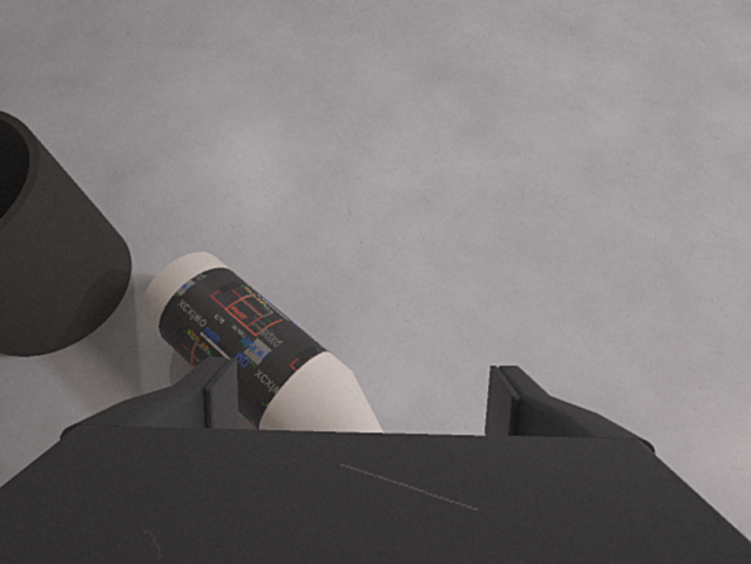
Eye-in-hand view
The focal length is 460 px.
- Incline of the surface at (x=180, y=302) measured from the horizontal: 17 degrees
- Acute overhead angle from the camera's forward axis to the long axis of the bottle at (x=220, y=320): 51 degrees
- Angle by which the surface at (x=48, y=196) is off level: 89 degrees
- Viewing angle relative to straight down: 27 degrees
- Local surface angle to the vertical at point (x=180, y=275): 85 degrees
